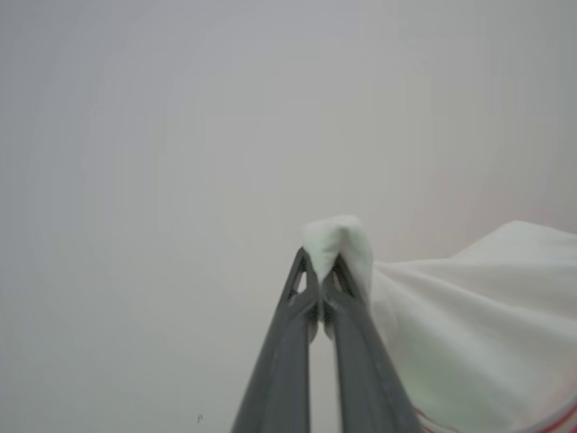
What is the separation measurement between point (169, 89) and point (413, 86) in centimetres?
36.2

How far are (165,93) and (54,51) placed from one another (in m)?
0.15

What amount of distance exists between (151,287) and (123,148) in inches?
7.34

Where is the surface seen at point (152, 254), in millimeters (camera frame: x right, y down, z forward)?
(-175, 48, 406)

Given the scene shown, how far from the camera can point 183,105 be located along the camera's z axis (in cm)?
42.3

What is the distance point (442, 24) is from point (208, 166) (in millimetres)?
427

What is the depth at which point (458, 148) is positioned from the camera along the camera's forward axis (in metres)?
0.44

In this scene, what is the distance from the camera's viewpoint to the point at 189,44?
427 mm

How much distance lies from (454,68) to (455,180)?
18.1 cm

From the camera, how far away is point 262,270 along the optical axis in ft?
1.39

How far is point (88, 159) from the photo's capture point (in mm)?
410

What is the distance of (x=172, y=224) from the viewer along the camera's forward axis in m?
0.41

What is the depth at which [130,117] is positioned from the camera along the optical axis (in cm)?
41.6

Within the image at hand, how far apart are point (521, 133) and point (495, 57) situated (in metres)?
0.13

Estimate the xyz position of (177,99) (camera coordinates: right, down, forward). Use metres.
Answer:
(-0.154, -0.163, 0.423)

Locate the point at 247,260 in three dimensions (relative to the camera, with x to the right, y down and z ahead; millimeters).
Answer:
(-56, 60, 422)

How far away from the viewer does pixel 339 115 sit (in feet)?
1.43

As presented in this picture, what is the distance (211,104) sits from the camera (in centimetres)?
42.5
